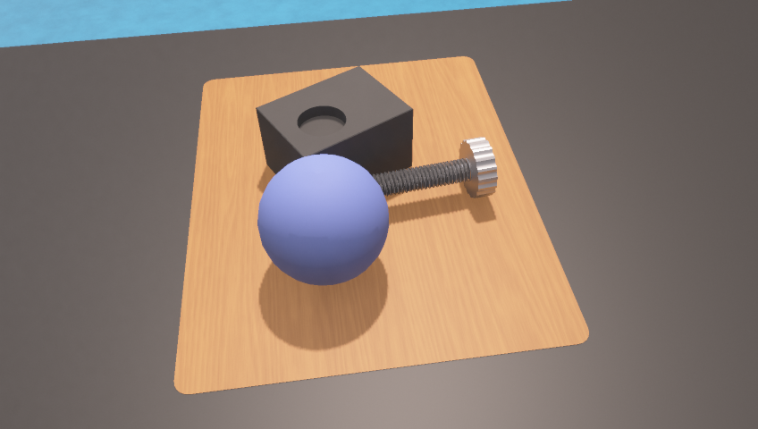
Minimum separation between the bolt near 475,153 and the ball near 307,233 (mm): 9
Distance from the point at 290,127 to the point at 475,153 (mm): 117
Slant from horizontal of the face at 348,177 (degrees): 23
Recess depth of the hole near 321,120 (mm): 8
